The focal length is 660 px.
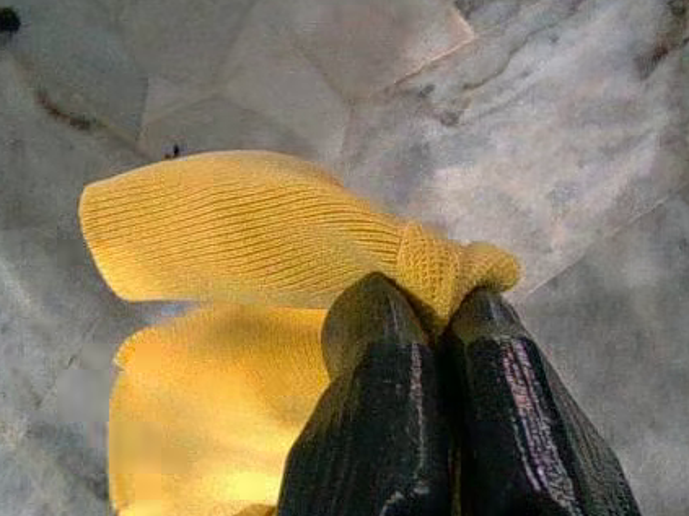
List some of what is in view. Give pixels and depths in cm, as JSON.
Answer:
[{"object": "yellow cloth", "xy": [223, 375], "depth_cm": 13.2}]

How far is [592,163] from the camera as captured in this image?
31.87 inches

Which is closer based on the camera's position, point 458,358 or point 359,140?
point 458,358

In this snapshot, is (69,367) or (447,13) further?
(447,13)

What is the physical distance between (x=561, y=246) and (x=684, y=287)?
156 millimetres

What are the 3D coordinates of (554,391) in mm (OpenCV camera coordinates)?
(22, 14, 68)

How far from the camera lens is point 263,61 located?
831 millimetres

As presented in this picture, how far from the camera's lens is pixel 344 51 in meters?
0.841

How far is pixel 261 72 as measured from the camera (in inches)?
32.46

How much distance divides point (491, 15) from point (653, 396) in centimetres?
52.1

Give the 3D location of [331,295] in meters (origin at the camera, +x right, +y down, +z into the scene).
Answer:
(-0.002, 0.006, 0.101)

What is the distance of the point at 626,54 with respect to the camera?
0.868 metres

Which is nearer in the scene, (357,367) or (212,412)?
(357,367)

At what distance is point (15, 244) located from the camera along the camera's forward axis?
0.726 m

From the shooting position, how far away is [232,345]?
12.9cm

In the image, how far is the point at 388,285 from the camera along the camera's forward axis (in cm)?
9.1

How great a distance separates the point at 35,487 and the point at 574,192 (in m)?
0.673

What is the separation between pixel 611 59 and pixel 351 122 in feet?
1.187
